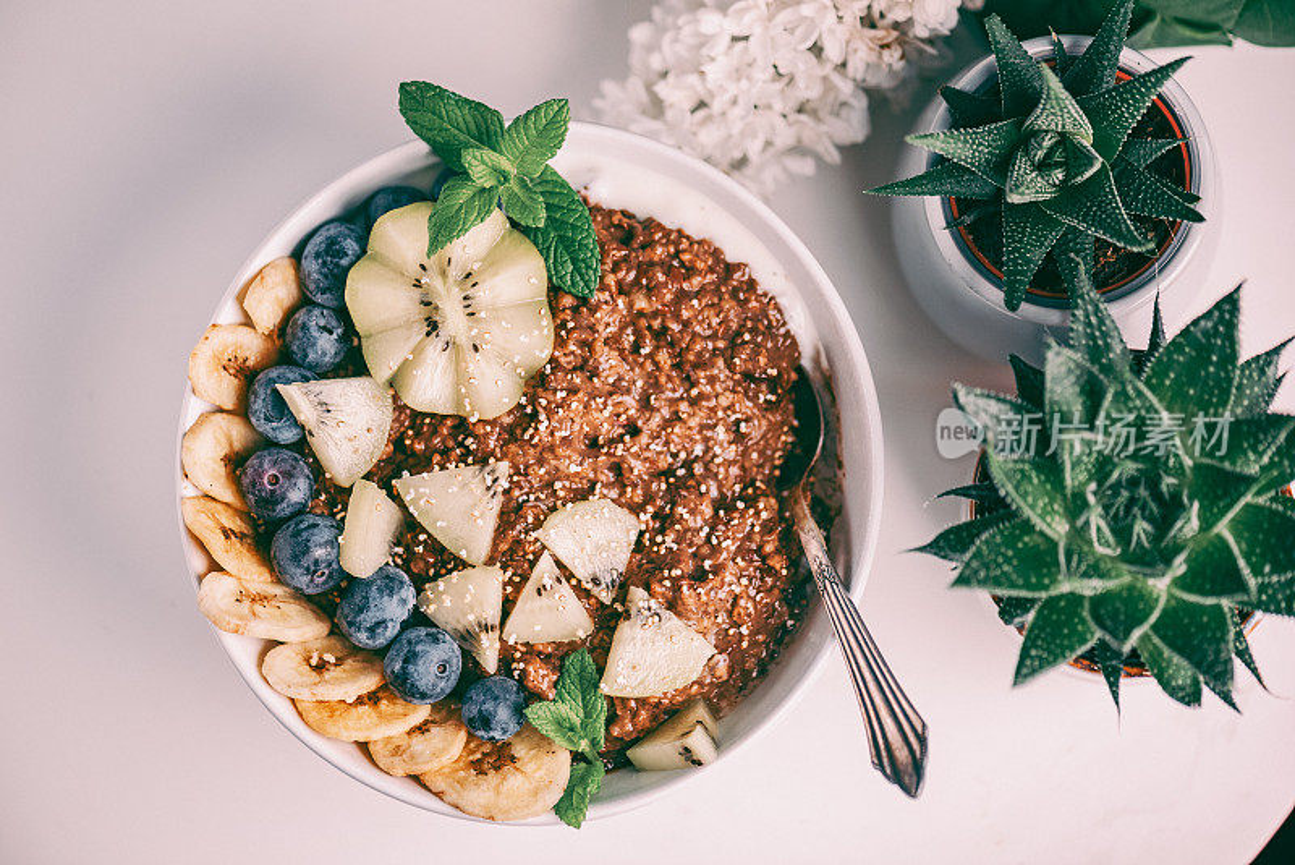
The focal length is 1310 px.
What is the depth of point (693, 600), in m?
0.289
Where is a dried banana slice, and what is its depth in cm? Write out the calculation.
Position in the image: (504, 776)
Edge pixels: (428, 788), (570, 766)
Size in the image = sqrt((570 - 428)^2 + (788 - 766)^2) = 144 px
Real size: about 3.1 cm
Depth = focal length * real size / size in the image = 1310 * 3.1 / 144 = 28.2 cm
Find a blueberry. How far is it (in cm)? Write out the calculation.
Position in the image: (331, 261)
Edge pixels: (316, 302), (343, 222)
Size in the image = sqrt((343 - 316)^2 + (302 - 222)^2) = 84 px
Real size: about 1.8 cm
Depth = focal length * real size / size in the image = 1310 * 1.8 / 84 = 28.1 cm
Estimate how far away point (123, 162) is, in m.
0.330
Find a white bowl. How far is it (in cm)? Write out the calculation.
Position in the image: (769, 264)
Edge pixels: (429, 809), (740, 187)
Size in the image = sqrt((740 - 429)^2 + (809 - 187)^2) = 695 px
Real size: about 15.7 cm
Depth = focal length * real size / size in the image = 1310 * 15.7 / 695 = 29.6 cm
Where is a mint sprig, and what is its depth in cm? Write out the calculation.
Position in the image: (505, 178)
Edge pixels: (410, 81), (601, 274)
Size in the image = sqrt((601 - 410)^2 + (274 - 81)^2) = 272 px
Real size: about 5.8 cm
Depth = focal length * real size / size in the image = 1310 * 5.8 / 272 = 27.9 cm
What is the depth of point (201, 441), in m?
0.280
